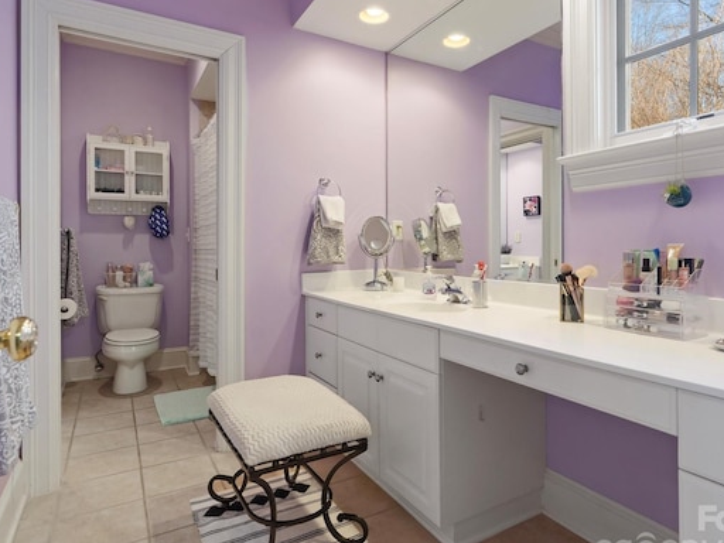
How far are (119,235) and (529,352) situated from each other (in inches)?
142

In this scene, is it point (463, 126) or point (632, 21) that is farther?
point (463, 126)

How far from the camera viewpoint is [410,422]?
1.75 m

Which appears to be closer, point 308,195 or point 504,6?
point 504,6

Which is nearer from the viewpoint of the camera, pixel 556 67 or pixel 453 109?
pixel 556 67

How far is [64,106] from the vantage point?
3644 mm

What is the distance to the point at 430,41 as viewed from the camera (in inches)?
98.1

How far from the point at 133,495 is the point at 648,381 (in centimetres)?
205

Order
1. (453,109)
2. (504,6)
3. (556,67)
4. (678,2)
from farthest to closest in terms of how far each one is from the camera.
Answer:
(453,109) → (504,6) → (556,67) → (678,2)

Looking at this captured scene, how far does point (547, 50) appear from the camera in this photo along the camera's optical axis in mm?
1754

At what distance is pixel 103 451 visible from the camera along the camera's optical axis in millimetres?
2501

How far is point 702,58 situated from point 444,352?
1212 mm

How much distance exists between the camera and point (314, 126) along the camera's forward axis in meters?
2.64

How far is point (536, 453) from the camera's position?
1.83 m

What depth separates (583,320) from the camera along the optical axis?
153 centimetres

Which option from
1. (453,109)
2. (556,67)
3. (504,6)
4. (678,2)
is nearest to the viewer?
(678,2)

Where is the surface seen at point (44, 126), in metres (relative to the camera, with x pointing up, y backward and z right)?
(0.62, -2.06, -1.34)

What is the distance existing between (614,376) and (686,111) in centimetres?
92

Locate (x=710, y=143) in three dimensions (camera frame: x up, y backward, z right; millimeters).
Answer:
(357, -1231, 973)

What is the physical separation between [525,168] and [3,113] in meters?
2.04

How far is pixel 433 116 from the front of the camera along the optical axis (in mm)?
2536

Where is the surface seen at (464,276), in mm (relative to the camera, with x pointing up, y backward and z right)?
(-22, -2259, 504)

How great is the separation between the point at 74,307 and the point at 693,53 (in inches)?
135
